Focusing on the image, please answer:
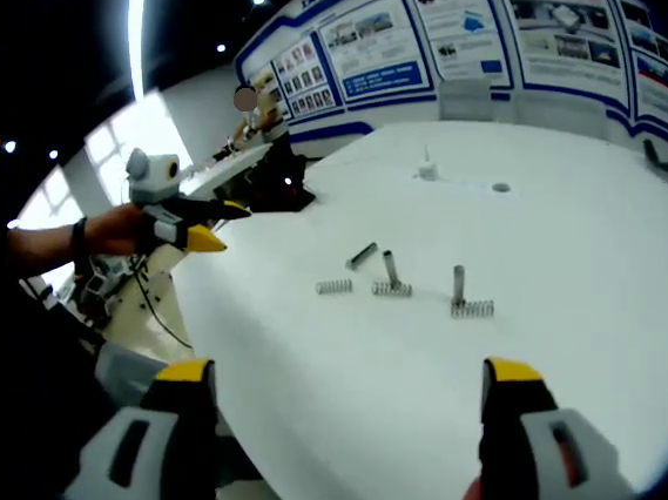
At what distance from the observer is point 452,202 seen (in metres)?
0.421

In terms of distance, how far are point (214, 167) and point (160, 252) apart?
1.958 metres

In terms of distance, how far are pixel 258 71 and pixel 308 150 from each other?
169.4cm

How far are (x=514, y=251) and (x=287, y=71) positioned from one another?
3674 mm

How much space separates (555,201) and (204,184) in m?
2.097

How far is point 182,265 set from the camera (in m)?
0.642

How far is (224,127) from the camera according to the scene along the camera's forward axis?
12.519 ft

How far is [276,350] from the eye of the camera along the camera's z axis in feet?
0.993

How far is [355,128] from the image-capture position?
9.096 ft

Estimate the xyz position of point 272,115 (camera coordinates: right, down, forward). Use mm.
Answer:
(-621, -1319, 2127)

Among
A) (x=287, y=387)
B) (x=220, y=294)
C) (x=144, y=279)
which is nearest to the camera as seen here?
(x=287, y=387)

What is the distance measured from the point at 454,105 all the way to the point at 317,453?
2065 mm

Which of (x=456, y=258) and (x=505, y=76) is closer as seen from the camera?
(x=456, y=258)

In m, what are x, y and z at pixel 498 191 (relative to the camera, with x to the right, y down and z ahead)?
(0.319, -0.114, 0.395)

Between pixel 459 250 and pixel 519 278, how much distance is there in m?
0.100

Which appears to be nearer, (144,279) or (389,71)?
(389,71)

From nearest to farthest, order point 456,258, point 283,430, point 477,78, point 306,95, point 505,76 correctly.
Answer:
1. point 283,430
2. point 456,258
3. point 505,76
4. point 477,78
5. point 306,95

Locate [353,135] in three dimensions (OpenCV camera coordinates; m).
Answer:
(0.237, -1.451, 2.885)

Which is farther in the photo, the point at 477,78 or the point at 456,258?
the point at 477,78

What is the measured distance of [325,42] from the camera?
2076 mm

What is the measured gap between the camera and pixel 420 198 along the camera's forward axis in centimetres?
46.6

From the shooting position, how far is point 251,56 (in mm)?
2998

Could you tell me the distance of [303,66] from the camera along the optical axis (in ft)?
8.335
